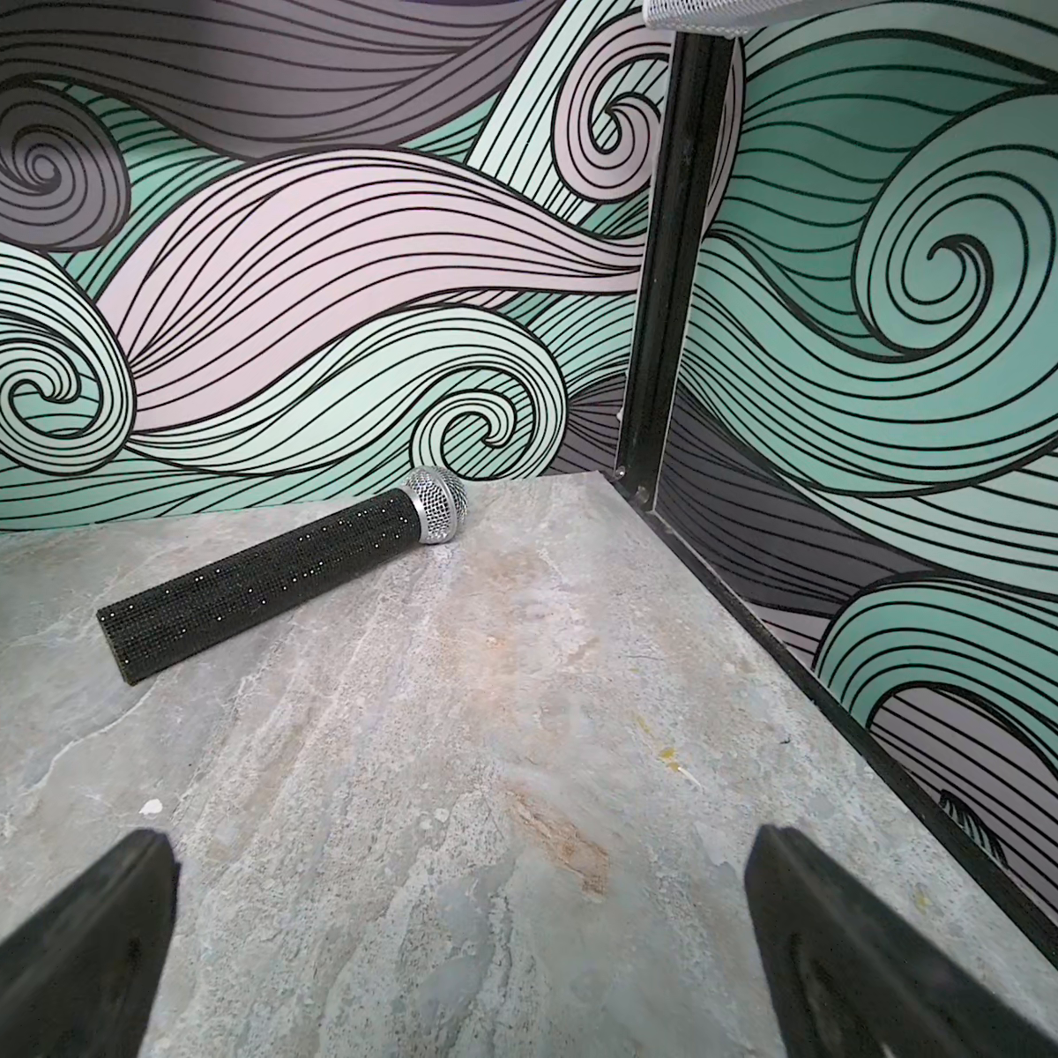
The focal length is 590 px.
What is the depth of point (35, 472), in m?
0.46
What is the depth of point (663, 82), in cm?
43.3
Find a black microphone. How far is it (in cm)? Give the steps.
Position in the image: (194, 611)
Edges: (111, 648), (464, 493)
Size in pixels = sqrt((464 - 111)**2 + (648 - 493)**2) = 386 px
True size ~ 22.4 cm
Distance from the camera = focal length * true size / size in pixels = 590 * 22.4 / 386 = 34.2 cm
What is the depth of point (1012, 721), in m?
0.28
